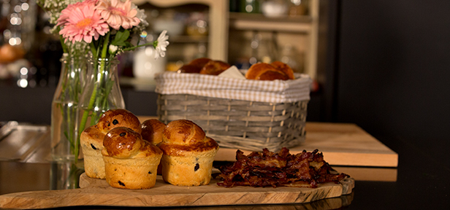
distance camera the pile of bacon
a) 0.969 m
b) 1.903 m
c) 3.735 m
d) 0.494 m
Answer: a
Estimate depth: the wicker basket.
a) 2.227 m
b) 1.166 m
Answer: b
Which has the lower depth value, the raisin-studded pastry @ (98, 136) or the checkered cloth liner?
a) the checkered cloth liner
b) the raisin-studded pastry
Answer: b
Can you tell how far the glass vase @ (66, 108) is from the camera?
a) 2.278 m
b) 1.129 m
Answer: b
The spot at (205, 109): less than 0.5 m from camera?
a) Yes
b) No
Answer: b
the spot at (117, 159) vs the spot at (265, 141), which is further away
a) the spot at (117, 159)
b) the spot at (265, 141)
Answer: b
